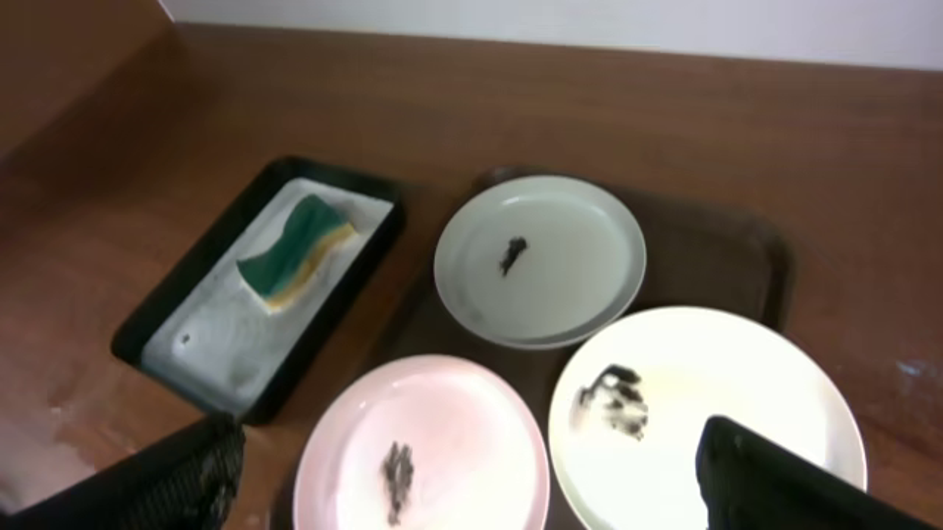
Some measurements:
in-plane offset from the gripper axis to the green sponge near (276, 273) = left: 18.9 centimetres, down: 13.1 centimetres
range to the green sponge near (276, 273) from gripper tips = 41.7 centimetres
